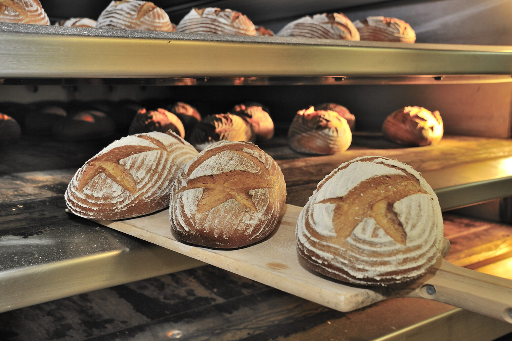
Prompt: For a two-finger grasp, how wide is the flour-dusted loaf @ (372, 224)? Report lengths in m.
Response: Maybe 0.215 metres.

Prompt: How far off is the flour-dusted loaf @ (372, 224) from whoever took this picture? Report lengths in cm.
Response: Looks like 88.7 centimetres.

